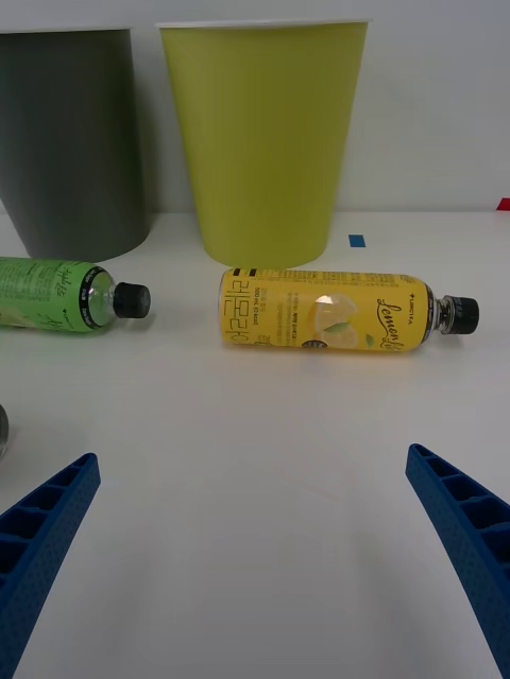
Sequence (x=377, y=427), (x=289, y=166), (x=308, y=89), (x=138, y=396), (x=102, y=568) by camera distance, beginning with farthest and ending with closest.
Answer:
(x=289, y=166) > (x=308, y=89) > (x=138, y=396) > (x=377, y=427) > (x=102, y=568)

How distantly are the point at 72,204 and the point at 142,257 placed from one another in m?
0.097

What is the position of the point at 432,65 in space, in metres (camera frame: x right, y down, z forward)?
(0.219, -0.336, 0.502)

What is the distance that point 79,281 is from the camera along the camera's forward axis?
352 mm

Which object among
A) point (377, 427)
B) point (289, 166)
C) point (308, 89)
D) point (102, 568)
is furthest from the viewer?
point (289, 166)

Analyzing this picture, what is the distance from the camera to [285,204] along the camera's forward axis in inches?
16.87

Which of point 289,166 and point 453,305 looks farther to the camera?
point 289,166

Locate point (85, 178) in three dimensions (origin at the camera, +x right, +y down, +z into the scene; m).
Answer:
(-0.180, -0.174, 0.444)

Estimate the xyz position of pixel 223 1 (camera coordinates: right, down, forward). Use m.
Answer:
(-0.034, -0.388, 0.471)

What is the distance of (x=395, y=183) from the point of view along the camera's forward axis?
0.595 m

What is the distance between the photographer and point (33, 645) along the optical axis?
0.639 feet

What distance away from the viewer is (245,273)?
34.0 centimetres

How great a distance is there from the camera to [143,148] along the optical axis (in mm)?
570

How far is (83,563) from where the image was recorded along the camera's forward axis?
22.3 cm

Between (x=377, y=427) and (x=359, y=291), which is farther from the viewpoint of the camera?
(x=359, y=291)

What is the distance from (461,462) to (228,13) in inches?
20.95

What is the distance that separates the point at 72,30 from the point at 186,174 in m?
0.242

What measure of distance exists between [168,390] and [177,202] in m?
0.383

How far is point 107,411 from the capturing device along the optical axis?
1.022 ft

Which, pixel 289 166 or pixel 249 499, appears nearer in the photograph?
pixel 249 499

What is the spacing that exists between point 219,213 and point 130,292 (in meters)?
0.146

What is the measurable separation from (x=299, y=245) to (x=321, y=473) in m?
0.280

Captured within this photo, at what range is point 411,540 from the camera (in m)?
0.229
